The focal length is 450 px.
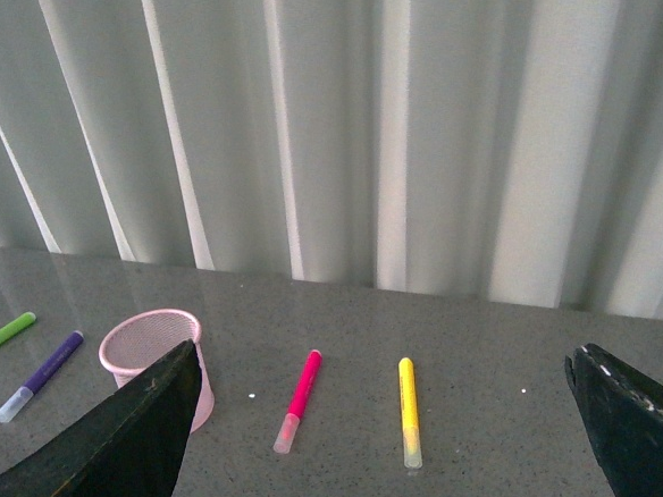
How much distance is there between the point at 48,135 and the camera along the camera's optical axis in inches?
27.90

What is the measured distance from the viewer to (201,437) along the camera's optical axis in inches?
17.39

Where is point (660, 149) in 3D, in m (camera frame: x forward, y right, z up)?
(0.505, 0.376, 0.114)

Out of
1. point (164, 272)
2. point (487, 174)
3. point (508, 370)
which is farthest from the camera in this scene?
point (164, 272)

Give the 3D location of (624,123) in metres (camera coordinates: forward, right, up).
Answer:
(0.515, 0.341, 0.146)

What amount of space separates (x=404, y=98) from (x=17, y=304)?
617mm

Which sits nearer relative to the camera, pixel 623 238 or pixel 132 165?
pixel 623 238

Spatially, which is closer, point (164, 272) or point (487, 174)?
point (487, 174)

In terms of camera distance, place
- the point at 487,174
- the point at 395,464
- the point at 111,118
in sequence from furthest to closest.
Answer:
1. the point at 111,118
2. the point at 487,174
3. the point at 395,464

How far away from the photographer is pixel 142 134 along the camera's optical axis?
67.5 cm

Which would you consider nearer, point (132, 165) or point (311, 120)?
point (311, 120)

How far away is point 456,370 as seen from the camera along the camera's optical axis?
50.6 cm

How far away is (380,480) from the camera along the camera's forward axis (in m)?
0.39

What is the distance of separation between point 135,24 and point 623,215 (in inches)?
26.51

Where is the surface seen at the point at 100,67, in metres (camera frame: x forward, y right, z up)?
(0.612, -0.310, 0.244)

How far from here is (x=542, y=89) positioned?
1.605ft

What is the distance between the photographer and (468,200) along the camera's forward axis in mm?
587

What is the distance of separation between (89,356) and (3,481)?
1.846 ft

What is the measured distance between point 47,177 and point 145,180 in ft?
0.57

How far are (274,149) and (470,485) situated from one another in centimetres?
47.5

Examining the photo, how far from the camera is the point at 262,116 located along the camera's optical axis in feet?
2.06

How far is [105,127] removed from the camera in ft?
2.12

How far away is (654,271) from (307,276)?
0.46 meters
